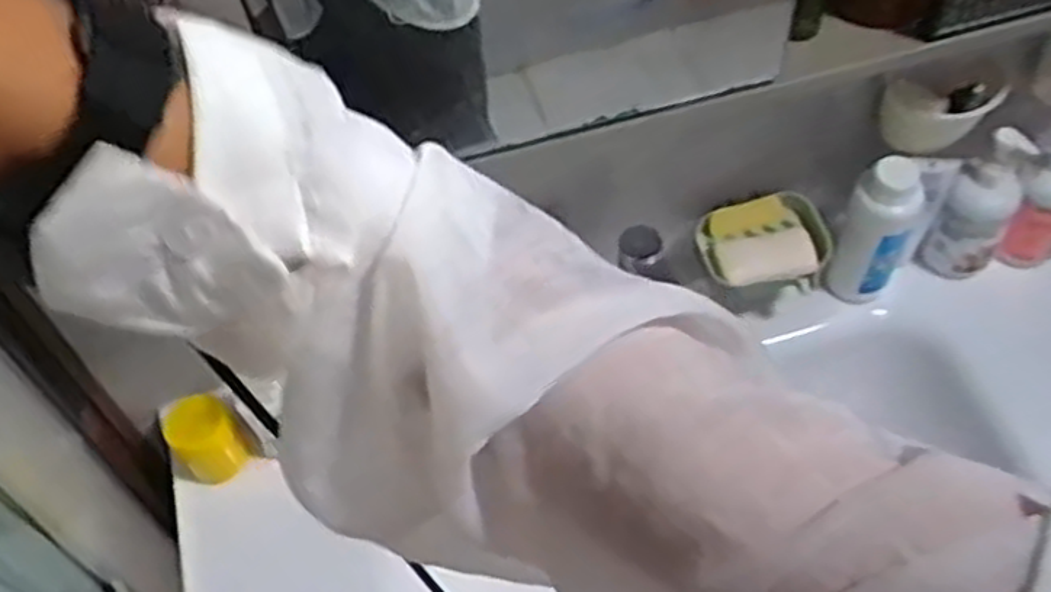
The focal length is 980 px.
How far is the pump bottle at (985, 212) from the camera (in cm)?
102.9
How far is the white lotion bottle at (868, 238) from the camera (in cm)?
101.2
